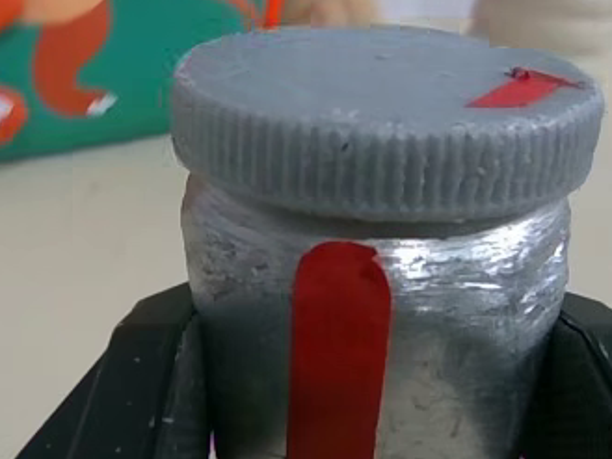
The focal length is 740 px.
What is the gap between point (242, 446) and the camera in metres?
0.08

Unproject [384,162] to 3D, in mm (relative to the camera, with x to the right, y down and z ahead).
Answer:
(6, -6, 62)

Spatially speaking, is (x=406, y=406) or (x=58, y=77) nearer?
(x=406, y=406)

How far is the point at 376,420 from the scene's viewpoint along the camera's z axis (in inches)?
2.79

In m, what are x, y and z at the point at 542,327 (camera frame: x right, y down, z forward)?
(0.024, 0.010, 0.075)

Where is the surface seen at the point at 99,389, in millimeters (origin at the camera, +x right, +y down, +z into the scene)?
(-20, 16, 71)

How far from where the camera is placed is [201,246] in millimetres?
75

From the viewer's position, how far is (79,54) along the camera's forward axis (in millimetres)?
316

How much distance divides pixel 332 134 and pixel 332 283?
0.01m

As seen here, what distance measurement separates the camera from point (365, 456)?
7.3 centimetres

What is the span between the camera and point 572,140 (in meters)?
0.07

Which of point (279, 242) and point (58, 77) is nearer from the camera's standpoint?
point (279, 242)

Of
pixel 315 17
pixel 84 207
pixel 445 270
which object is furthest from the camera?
pixel 315 17

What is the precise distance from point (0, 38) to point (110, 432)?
10.67 inches

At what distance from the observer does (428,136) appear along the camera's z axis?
0.06 m

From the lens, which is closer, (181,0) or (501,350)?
(501,350)

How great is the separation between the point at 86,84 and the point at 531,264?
0.28m

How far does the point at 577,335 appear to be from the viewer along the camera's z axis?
0.246 ft

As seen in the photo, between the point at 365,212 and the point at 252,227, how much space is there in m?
0.01

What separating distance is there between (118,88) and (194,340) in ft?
0.89

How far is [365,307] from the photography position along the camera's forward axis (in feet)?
0.22

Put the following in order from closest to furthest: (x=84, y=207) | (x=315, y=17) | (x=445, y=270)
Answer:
(x=445, y=270), (x=84, y=207), (x=315, y=17)

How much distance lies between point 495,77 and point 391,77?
11mm
